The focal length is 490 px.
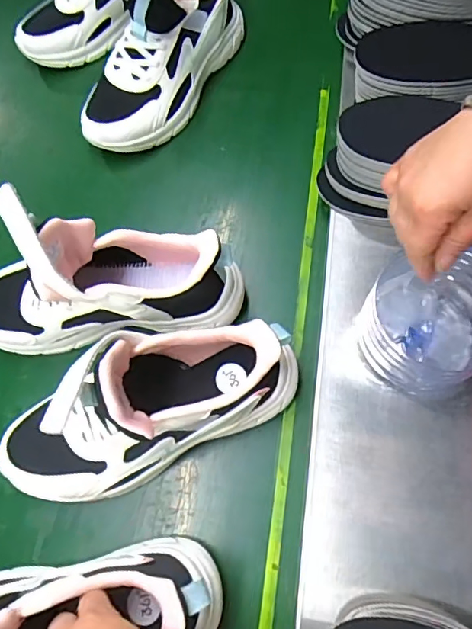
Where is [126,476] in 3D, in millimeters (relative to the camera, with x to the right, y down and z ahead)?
(-87, 129, 409)

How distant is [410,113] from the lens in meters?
0.421

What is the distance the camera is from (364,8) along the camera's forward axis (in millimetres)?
510

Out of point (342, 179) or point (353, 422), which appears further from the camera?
point (342, 179)

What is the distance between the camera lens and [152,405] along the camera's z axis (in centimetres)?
43.2

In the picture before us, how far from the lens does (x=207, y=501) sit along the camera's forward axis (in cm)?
43.7

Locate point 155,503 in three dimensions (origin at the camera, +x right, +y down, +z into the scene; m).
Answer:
(-0.070, 0.162, 0.441)

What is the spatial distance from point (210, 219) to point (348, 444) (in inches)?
10.51

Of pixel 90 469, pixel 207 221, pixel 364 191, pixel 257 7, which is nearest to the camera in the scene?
pixel 90 469

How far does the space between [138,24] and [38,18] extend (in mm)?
178

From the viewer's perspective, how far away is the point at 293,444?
1.466 ft

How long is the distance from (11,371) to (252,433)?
0.789ft

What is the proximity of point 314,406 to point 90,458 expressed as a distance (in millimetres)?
192

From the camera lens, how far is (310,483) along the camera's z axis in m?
0.413

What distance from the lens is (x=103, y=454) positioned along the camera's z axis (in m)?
0.404

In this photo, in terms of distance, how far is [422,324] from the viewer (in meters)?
0.432

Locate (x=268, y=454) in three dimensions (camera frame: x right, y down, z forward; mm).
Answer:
(29, 123, 449)

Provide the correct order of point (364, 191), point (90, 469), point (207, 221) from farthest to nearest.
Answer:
1. point (207, 221)
2. point (364, 191)
3. point (90, 469)

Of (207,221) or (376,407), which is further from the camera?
(207,221)

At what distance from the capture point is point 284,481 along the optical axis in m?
0.439

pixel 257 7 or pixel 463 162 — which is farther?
pixel 257 7

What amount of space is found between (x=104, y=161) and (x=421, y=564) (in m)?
0.495

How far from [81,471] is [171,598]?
0.127 metres
